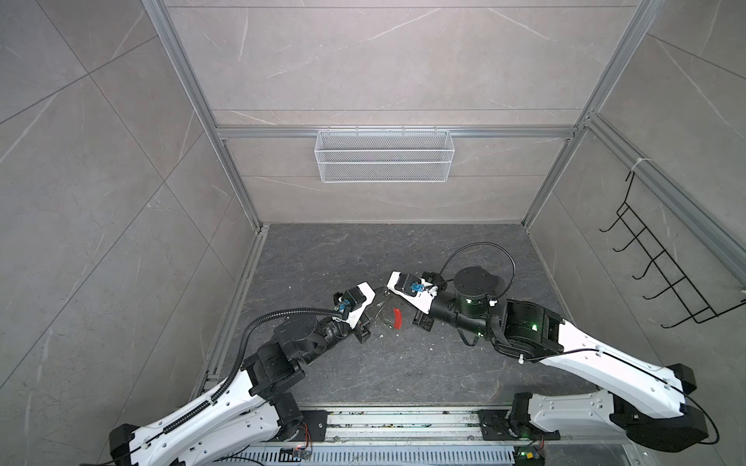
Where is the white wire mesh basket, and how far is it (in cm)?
(355, 162), 94.8 cm
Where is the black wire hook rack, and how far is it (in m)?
(657, 256), 0.689 m
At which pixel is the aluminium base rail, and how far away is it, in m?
(404, 432), 0.745 m
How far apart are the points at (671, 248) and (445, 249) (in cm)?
63.1
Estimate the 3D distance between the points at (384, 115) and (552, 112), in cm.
54.0
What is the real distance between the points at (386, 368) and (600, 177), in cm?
87.9
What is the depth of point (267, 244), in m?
1.159
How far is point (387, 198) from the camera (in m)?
1.162
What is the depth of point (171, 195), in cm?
76.5
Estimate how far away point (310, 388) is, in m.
0.816
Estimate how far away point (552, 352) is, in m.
0.402
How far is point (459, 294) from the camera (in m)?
0.418
